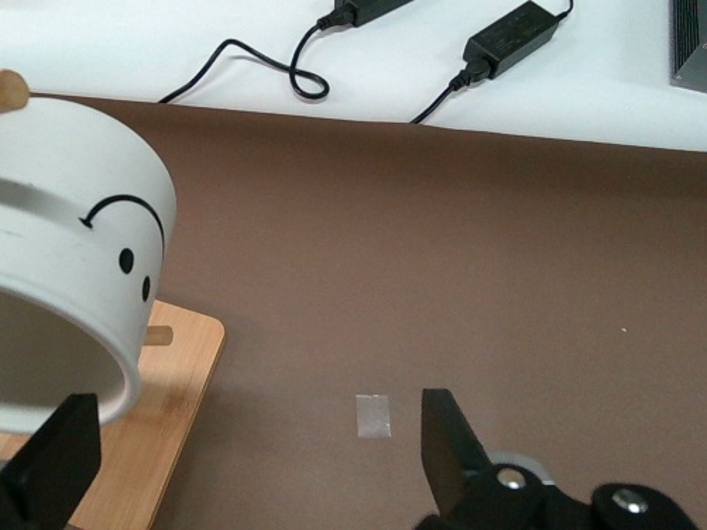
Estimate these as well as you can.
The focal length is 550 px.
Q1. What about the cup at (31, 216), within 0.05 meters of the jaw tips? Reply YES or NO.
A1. NO.

